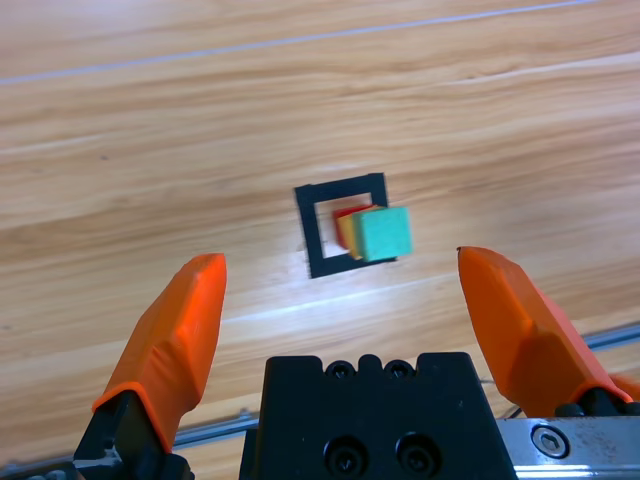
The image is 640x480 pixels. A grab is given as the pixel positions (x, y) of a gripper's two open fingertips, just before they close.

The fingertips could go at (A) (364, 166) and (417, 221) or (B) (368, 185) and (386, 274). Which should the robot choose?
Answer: B

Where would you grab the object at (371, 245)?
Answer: [[342, 237], [411, 225]]

